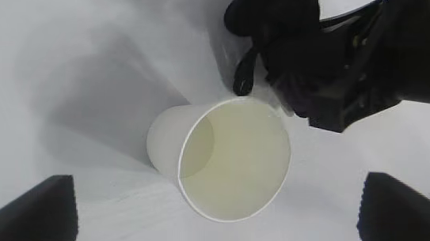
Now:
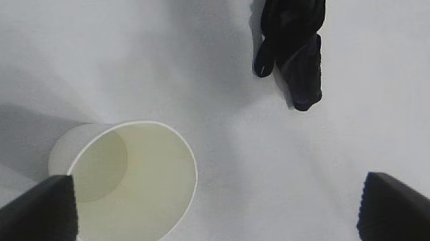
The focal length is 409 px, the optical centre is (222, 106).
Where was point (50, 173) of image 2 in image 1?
[150, 155]
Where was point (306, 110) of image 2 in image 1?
hidden
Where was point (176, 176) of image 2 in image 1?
[270, 151]
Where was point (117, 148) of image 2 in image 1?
[205, 128]
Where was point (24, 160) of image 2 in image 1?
[127, 141]
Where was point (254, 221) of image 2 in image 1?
[332, 196]
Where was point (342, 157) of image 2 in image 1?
[416, 130]
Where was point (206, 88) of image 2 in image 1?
hidden
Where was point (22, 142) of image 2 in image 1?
[125, 125]
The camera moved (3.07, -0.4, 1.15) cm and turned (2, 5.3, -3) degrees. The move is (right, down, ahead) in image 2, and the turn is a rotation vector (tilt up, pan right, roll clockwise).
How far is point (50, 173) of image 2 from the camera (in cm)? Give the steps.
Same point in image 1: (150, 155)
Lens distortion: small
Corrected for the turn = (150, 155) rotated by (-2, -5.3, 3) degrees = (107, 166)
Disparity in x = 107 - 50 = 57 px
Pixels from centre = 107 - 222 = -115 px
Depth = (focal length * move right - pixels from centre * move ahead) / disparity = (409 * 3.07 - (-115) * 1.15) / 57 = (1255.63 - (-132.25)) / 57 = 1387.88 / 57 = 24.3 cm
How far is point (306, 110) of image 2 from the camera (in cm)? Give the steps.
Same point in image 1: hidden, so can't triangulate
Depth by eye: about 36.3 cm
